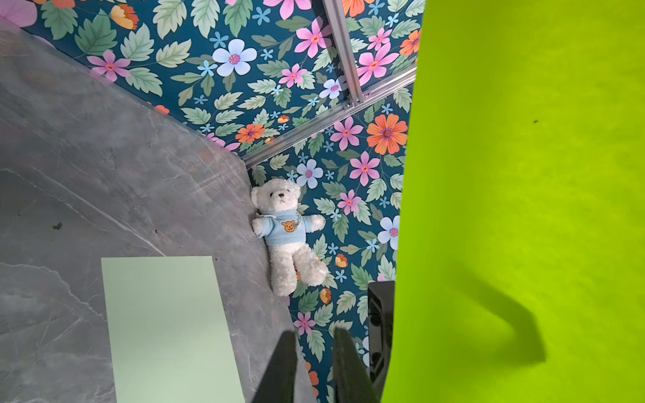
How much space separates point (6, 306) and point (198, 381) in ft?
0.820

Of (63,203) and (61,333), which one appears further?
(63,203)

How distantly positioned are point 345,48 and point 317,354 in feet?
2.484

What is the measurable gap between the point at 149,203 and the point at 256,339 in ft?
1.084

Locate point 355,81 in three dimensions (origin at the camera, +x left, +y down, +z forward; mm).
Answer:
(-84, -297, 713)

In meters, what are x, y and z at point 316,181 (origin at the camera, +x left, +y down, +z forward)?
(0.020, -0.060, 0.879)

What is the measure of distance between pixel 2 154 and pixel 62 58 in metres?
0.190

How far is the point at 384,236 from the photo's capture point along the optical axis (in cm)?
80.1

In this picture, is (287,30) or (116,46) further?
(287,30)

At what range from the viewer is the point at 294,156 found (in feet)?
2.994

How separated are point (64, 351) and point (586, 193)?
0.406 meters

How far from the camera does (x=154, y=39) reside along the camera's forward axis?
1.469 ft

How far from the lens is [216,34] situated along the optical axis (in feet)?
1.589

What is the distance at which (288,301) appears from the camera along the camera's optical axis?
0.857 meters

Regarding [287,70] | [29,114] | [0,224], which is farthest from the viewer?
[287,70]

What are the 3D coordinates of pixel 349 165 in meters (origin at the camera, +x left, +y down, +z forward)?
(-0.082, -0.104, 0.852)

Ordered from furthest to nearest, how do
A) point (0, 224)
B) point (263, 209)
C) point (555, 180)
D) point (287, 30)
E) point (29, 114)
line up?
point (263, 209) → point (287, 30) → point (29, 114) → point (0, 224) → point (555, 180)

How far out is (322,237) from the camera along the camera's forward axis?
33.58 inches

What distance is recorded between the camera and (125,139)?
0.449m

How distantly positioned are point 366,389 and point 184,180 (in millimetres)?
573

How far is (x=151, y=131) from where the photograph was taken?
516mm

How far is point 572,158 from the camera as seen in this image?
0.080 m

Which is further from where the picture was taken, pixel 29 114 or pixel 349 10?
pixel 349 10
